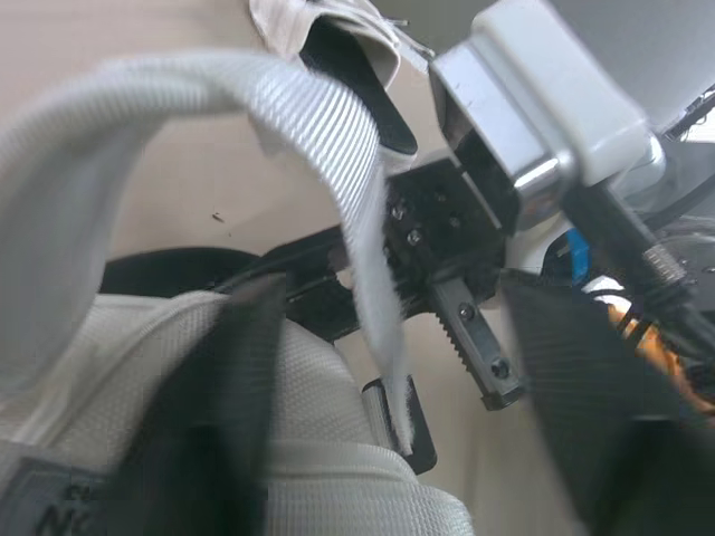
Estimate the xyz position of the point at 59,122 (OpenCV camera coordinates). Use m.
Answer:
(-0.047, -0.022, 0.068)

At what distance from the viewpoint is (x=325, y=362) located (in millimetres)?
127

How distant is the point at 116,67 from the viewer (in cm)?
6.9

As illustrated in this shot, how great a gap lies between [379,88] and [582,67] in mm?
305

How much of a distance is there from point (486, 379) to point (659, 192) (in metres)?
0.120

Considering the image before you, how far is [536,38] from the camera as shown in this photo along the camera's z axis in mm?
93

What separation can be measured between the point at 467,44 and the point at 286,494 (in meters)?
0.104

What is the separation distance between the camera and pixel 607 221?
0.101 metres

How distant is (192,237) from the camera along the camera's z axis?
205 millimetres

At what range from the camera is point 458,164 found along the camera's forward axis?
0.141 meters

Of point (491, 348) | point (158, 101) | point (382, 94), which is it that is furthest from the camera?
point (382, 94)

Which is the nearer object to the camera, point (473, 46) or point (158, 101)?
point (158, 101)

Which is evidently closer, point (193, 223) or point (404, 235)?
point (404, 235)

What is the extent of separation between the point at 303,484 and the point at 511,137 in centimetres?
8.4

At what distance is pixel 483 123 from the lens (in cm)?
9.6

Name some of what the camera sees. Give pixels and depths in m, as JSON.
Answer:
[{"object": "raised white strap", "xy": [335, 169], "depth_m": 0.075}]

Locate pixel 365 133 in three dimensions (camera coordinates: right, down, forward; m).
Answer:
(0.001, -0.024, 0.080)

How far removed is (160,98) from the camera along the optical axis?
65 mm
